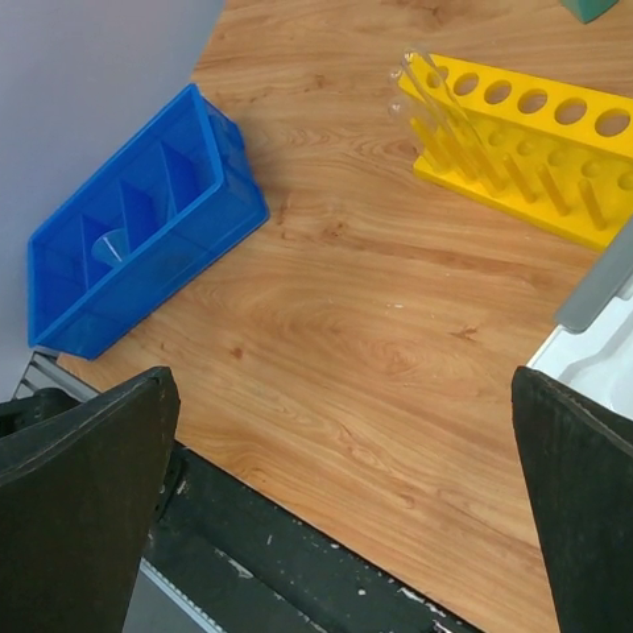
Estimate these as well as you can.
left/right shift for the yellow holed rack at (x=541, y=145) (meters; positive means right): +0.147
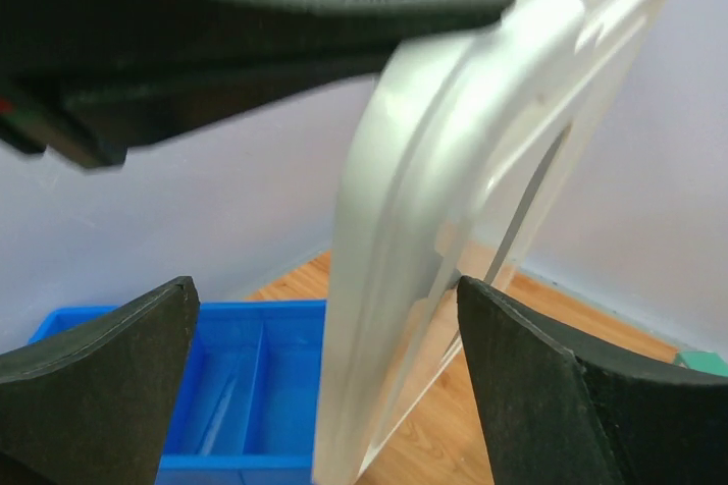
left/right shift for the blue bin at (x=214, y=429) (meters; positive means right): -0.115
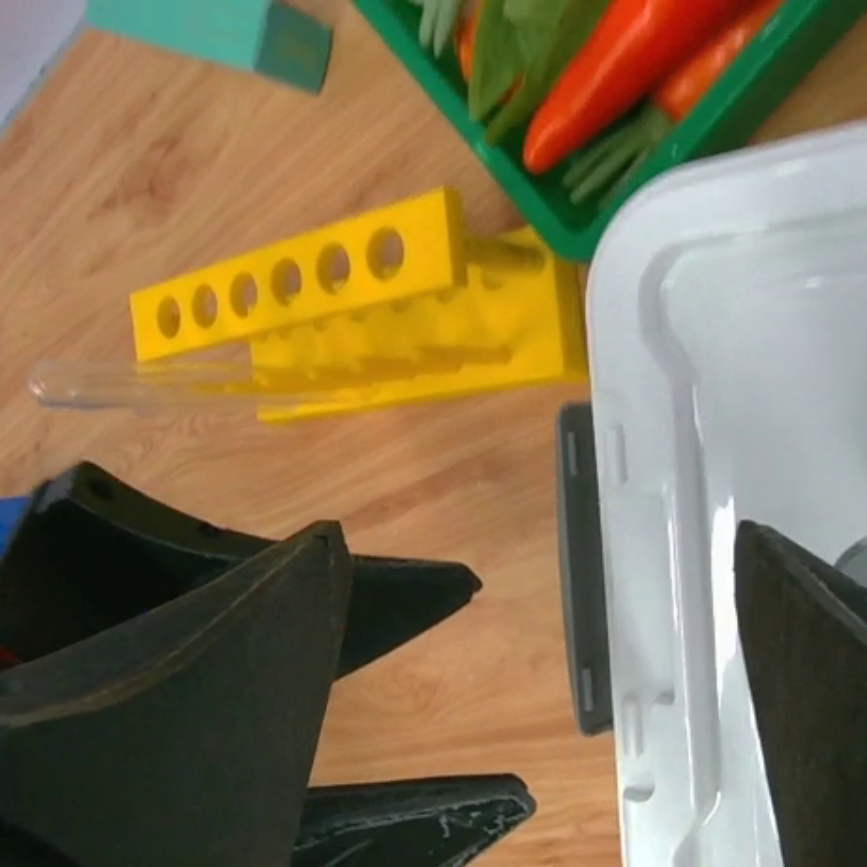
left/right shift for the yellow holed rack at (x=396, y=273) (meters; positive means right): -0.055
